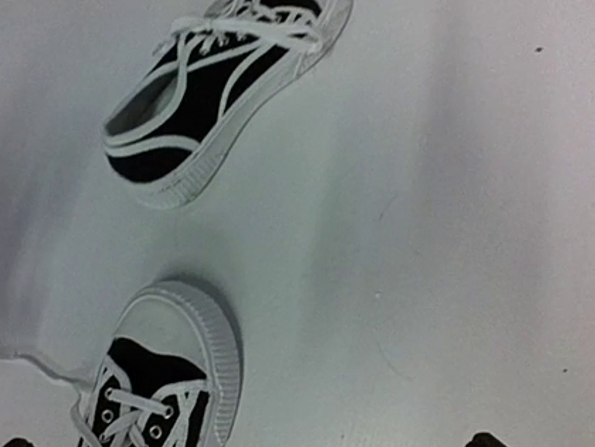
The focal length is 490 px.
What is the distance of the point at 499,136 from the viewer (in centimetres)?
33.3

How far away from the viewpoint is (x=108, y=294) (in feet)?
1.207

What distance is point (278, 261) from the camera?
34.5cm

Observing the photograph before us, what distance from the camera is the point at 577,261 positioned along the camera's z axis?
297mm

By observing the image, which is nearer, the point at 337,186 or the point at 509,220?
the point at 509,220

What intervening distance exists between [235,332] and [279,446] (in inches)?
3.37

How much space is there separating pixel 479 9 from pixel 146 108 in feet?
0.919

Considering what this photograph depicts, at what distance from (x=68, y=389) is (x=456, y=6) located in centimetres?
45.3

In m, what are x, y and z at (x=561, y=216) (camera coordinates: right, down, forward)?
(0.185, -0.005, 0.308)

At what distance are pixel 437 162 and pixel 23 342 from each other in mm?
373

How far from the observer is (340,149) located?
0.358 meters

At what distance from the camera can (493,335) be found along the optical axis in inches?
11.74

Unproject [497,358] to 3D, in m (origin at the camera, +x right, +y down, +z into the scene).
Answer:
(0.132, 0.087, 0.293)

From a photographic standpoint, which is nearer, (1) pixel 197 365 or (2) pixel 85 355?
(1) pixel 197 365

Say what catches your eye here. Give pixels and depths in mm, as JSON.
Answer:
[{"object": "table", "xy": [489, 236], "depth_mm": 316}]

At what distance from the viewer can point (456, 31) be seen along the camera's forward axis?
1.194 feet

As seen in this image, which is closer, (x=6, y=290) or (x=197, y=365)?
(x=197, y=365)

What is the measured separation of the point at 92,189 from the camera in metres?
0.400
